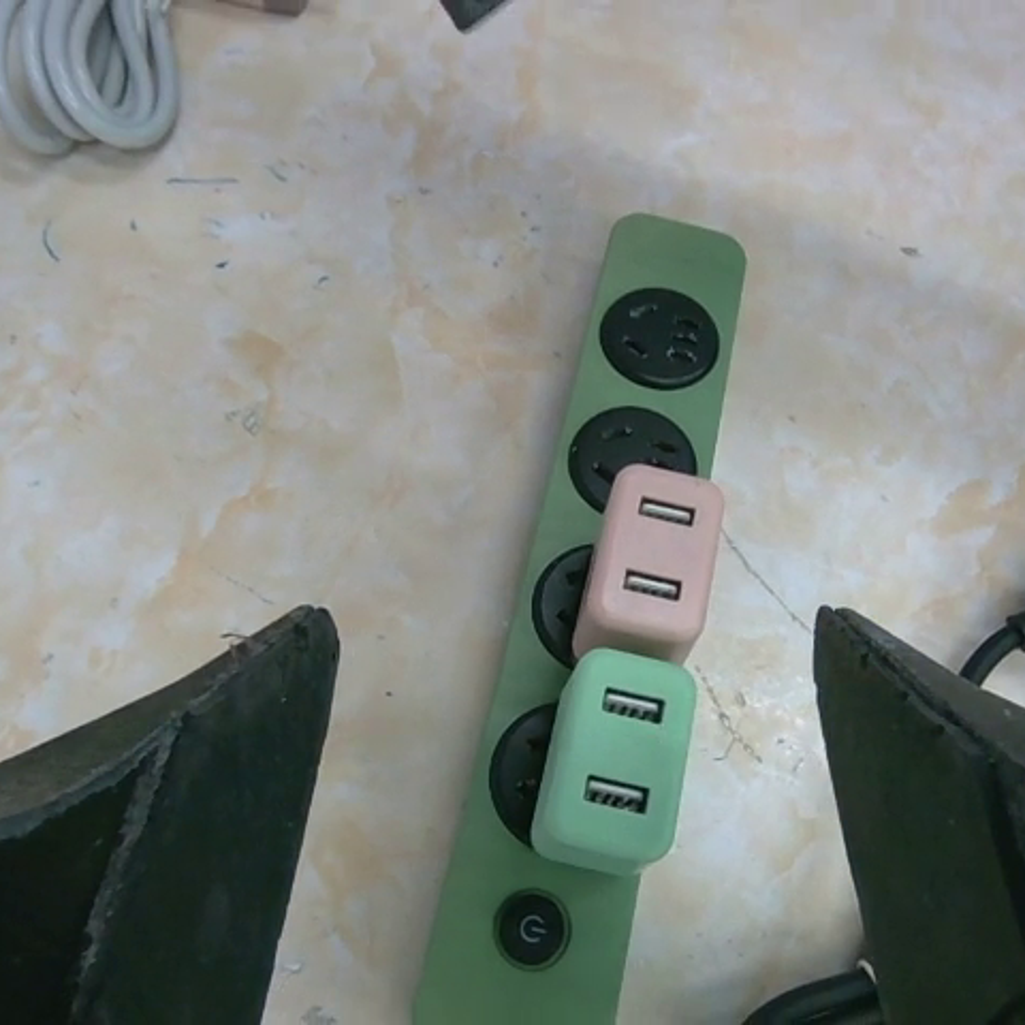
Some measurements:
Toward the pink USB plug at 641,618, the green power strip must move in the image in this vertical direction: up.
Sliding the pink USB plug at 641,618 over to the green USB plug at 611,791 would move it in the image in this vertical direction: down.
